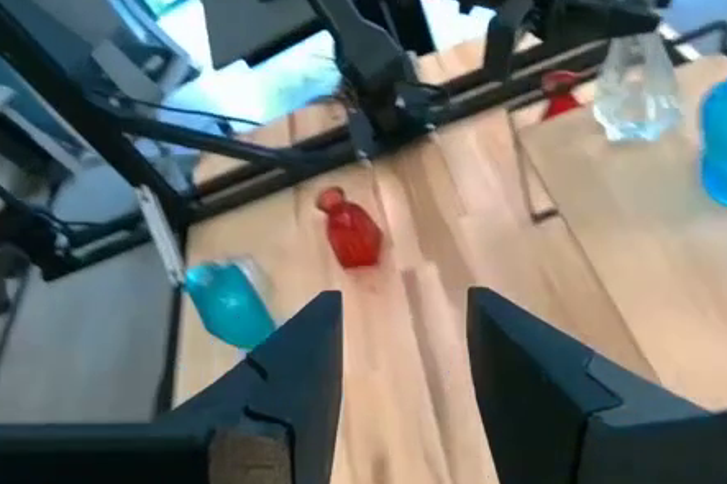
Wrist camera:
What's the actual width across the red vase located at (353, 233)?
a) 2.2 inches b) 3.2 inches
a)
